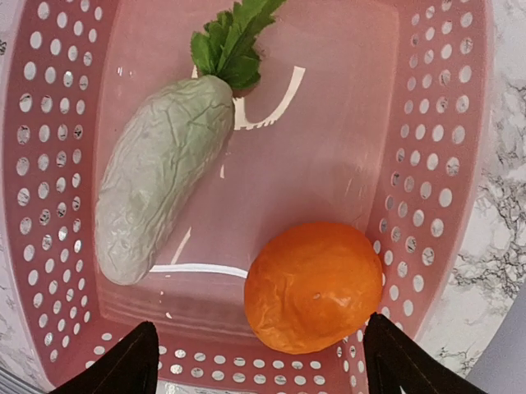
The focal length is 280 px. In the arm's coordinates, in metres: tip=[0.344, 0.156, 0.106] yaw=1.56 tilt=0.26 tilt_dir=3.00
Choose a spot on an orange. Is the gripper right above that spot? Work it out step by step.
Orange: pixel (313, 285)
Where the gripper would land: (253, 265)
Gap right in the picture ≈ 0.030 m
Gap up in the picture ≈ -0.004 m
Picture right, in the arm's axes = (cos(yaw), sin(yaw)) = (cos(1.56), sin(1.56)) = (0.011, 1.000)
Picture up, in the arm's axes = (-sin(yaw), cos(yaw)) = (-1.000, 0.011)
Move = gap right × picture right + gap up × picture up = 0.030 × (0.011, 1.000) + (-0.004) × (-1.000, 0.011) = (0.004, 0.030) m
Goal = tip + move = (0.344, 0.156) + (0.004, 0.030) = (0.348, 0.186) m
Distance to move = √(0.004² + 0.030²) = 0.030 m
Lined up (within 0.02 m)? 0.030 ≥ 0.02, so no
